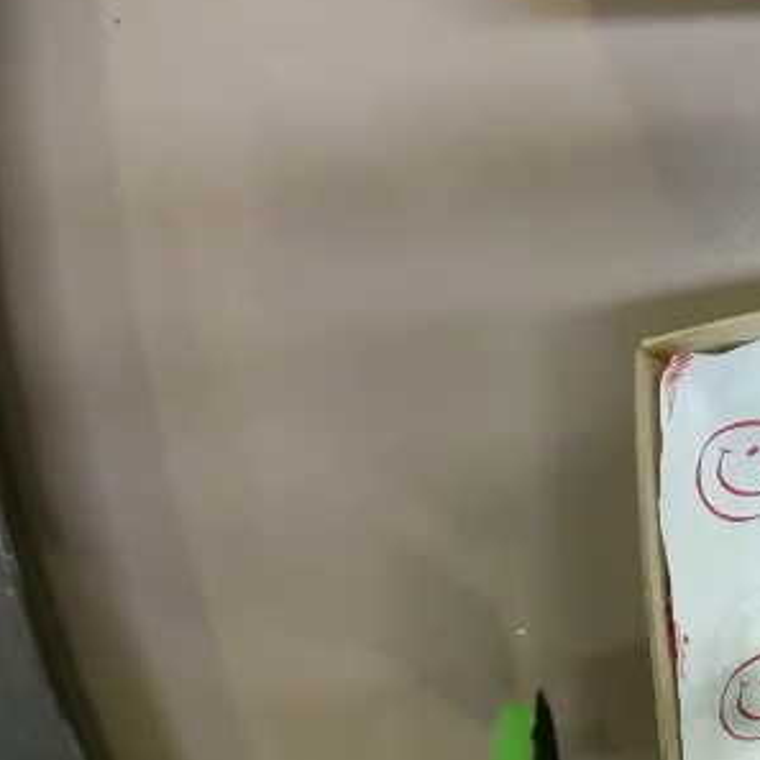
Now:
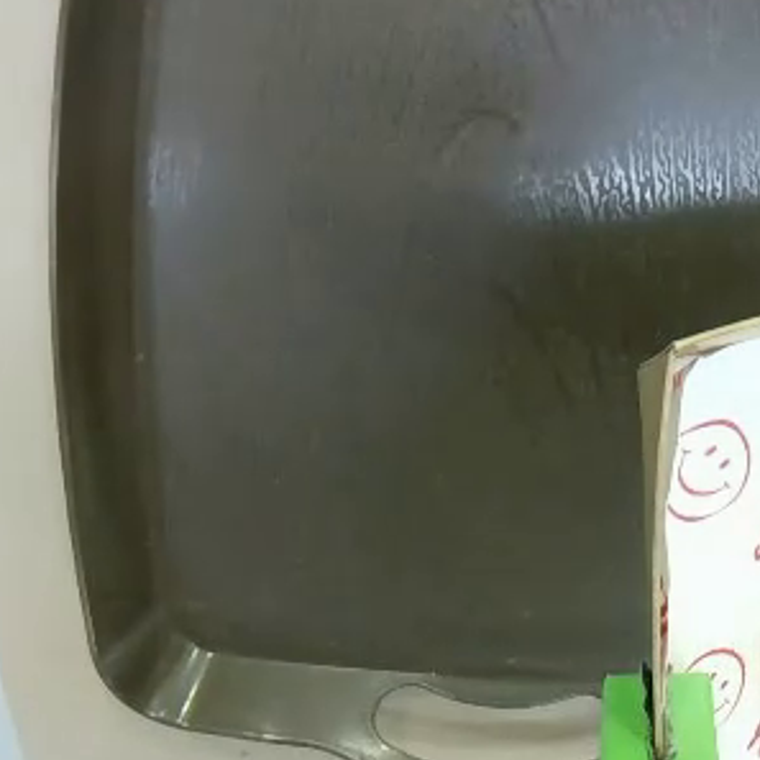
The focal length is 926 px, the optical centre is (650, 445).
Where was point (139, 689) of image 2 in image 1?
out of view
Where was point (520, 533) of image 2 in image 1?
out of view
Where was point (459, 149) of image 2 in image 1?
out of view
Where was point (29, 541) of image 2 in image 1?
out of view
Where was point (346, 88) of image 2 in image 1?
out of view
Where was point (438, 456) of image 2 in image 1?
out of view
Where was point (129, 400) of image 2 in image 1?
out of view
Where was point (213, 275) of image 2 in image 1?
out of view
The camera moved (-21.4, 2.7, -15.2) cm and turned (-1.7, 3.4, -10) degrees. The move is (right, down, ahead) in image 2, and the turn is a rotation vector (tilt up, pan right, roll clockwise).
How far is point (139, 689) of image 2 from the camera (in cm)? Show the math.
Match in image 1: out of view, so can't triangulate
Estimated depth ≈ 28.4 cm
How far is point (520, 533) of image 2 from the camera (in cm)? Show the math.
Match in image 1: out of view, so can't triangulate
Estimated depth ≈ 29.9 cm
